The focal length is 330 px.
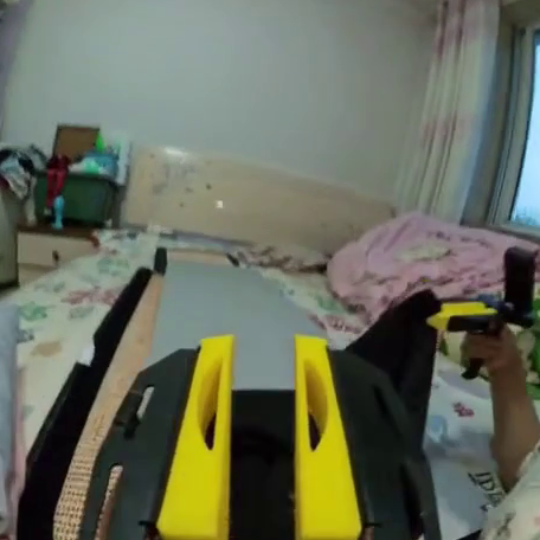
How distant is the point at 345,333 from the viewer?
1060 mm

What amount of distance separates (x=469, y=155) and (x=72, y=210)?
9.684 feet

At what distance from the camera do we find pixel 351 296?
1504mm

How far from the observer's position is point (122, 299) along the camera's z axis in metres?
0.908

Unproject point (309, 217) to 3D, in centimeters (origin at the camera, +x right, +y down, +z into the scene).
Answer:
(33.8, -45.9, 286.6)

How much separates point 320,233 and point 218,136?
1.185 meters

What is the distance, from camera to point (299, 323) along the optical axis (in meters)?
1.014

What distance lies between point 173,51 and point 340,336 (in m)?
2.699

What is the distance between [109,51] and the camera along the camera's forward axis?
7.615ft

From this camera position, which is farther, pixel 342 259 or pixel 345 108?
pixel 345 108

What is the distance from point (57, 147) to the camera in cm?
230.3

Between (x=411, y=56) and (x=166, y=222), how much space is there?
2.849 meters

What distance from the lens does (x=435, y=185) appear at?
2.559m

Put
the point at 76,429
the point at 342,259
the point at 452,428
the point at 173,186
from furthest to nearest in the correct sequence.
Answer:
the point at 173,186 > the point at 342,259 > the point at 452,428 > the point at 76,429

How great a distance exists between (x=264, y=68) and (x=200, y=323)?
8.535 feet

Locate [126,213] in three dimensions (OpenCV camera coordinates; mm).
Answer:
(-1118, -470, 2484)

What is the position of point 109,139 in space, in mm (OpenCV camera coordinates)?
(-1246, -1077, 2399)

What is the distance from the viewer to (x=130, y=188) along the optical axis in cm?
247.9

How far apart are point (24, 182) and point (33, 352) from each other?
2.090 m

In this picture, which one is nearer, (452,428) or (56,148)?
(452,428)

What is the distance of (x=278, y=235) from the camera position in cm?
280.1

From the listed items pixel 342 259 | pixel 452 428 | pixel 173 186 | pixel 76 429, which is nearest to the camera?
pixel 76 429

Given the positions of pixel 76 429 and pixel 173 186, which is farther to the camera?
pixel 173 186
